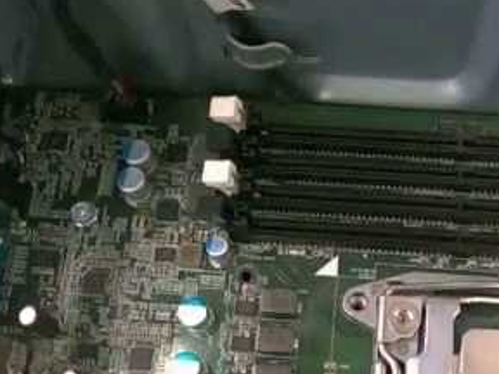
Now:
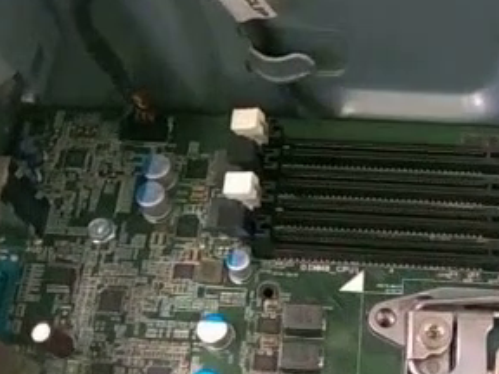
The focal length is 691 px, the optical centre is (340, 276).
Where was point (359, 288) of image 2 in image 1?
[334, 272]
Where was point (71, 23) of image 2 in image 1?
[50, 12]
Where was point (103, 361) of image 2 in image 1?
[87, 341]
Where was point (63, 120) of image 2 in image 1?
[44, 101]
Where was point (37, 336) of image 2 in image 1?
[24, 319]
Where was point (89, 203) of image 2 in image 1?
[71, 186]
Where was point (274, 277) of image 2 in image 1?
[252, 261]
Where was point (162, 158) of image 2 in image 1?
[142, 143]
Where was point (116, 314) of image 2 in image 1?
[100, 296]
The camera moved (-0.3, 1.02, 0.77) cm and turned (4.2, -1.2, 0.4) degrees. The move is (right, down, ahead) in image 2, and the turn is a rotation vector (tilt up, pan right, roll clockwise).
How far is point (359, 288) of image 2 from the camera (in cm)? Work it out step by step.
Match in image 1: (334, 272)
Lens distortion: small
With the camera's turn undone = (334, 272) rotated by (-4.2, 1.2, -0.4) degrees = (349, 323)
Shift in y = 323 − 288 = 35 px
Pixels from centre = 323 − 276 = 47 px
Depth = (focal length × move down − pixels from centre × move ahead) ÷ shift = (691 × 1.02 − 47 × 0.77) ÷ 35 = (704.82 − 36.19) ÷ 35 = 668.63 ÷ 35 = 19.1 cm
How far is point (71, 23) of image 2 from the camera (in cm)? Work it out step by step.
Match in image 1: (50, 12)
Lens distortion: small
With the camera's turn undone = (50, 12) rotated by (-4.2, 1.2, -0.4) degrees = (72, 72)
Shift in y = 72 − 23 = 49 px
Pixels from centre = 72 − 276 = -204 px
Depth = (focal length × move down − pixels from centre × move ahead) ÷ shift = (691 × 1.02 − (-204) × 0.77) ÷ 49 = (704.82 − (-157.08)) ÷ 49 = 861.9 ÷ 49 = 17.6 cm
